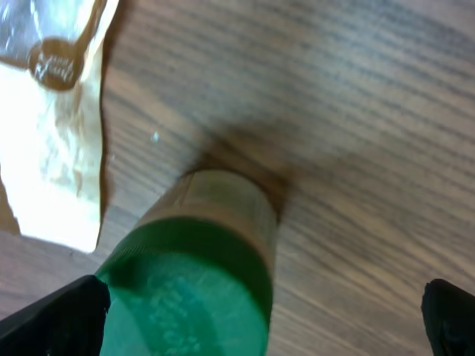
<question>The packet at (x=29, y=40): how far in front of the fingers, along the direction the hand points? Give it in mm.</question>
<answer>Approximately 74 millimeters.</answer>
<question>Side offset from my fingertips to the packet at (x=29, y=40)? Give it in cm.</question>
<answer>Left by 10.3 centimeters.</answer>
